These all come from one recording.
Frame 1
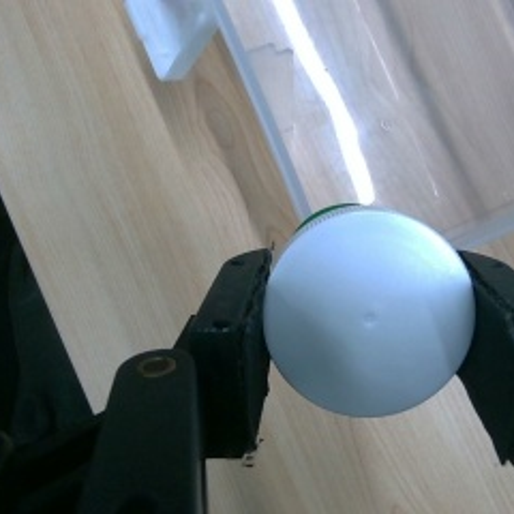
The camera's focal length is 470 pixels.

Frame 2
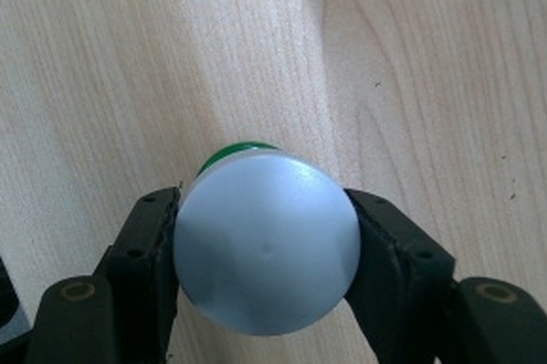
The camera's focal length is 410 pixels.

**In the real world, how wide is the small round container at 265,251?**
About 3.9 cm

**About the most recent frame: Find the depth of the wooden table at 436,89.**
About 13.2 cm

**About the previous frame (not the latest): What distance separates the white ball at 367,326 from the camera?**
About 8.5 cm

